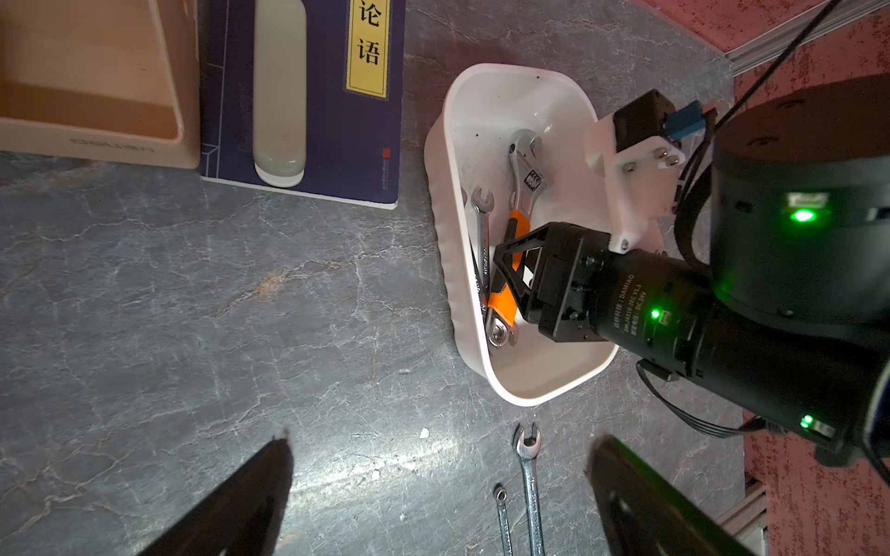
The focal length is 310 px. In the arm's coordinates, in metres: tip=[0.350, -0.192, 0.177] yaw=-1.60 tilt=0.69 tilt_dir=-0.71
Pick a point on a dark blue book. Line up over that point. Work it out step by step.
Dark blue book: at (353, 29)
Spot straight below the gripper: (342, 356)
Offset right in the image ≈ 0.002 m
Offset up in the image ≈ 0.236 m
Image right, in the arm's axes = (cos(yaw), sin(yaw)) = (cos(-1.60), sin(-1.60)) = (-0.029, -1.000)
Image up, in the arm's axes = (-sin(yaw), cos(yaw)) = (1.000, -0.029)
Move = offset right × image right + offset up × image up = 0.002 × (-0.029, -1.000) + 0.236 × (1.000, -0.029) = (0.236, -0.009) m
New position = tip + move = (0.350, -0.192) + (0.236, -0.009) = (0.586, -0.201) m
Length of the move = √(0.236² + (-0.009)²) = 0.236 m
Lined up to begin with (within 0.02 m)? 0.236 ≥ 0.02, so no
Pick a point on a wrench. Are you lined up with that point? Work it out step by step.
Wrench: at (526, 446)
Spot straight below the gripper: (342, 356)
Offset right in the image ≈ 0.183 m
Offset up in the image ≈ -0.102 m
Image right, in the arm's axes = (cos(yaw), sin(yaw)) = (cos(-1.60), sin(-1.60)) = (-0.029, -1.000)
Image up, in the arm's axes = (-sin(yaw), cos(yaw)) = (1.000, -0.029)
Move = offset right × image right + offset up × image up = 0.183 × (-0.029, -1.000) + (-0.102) × (1.000, -0.029) = (-0.107, -0.180) m
New position = tip + move = (0.350, -0.192) + (-0.107, -0.180) = (0.243, -0.372) m
Length of the move = √((-0.107)² + (-0.180)²) = 0.209 m
Lined up (within 0.02 m)? 0.209 ≥ 0.02, so no
